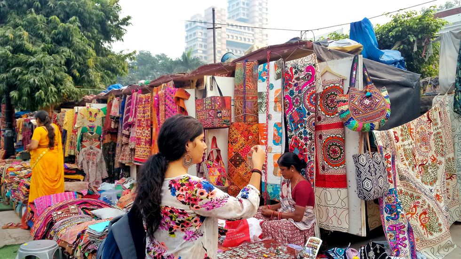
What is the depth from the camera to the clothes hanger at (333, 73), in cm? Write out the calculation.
Edges: (319, 74), (346, 77)
True size parallel to the image plane ≈ 26.4 cm
Apparent size = √((346 − 319)² + (77 − 74)²) = 27 px
Focal length ≈ 320 px
Distance = focal length × true size / apparent size = 320 × 26.4 / 27 = 312.9 cm
